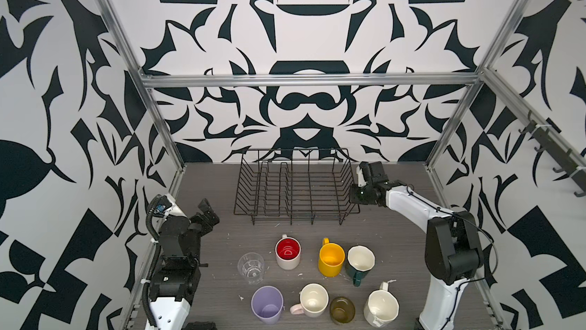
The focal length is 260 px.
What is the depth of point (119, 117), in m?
0.867
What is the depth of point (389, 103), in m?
1.057
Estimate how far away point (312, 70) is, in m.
0.943
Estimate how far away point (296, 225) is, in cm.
102.3
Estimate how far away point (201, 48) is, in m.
0.883
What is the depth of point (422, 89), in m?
1.004
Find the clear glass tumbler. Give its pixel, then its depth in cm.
(251, 267), 91.0 cm
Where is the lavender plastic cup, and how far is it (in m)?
(267, 303), 0.836 m
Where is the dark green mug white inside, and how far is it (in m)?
(361, 258), 0.854 m
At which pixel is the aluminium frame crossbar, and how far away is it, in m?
(145, 81), 0.948 m
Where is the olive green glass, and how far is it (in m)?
(342, 310), 0.823 m
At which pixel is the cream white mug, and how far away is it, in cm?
(382, 306), 83.2 cm
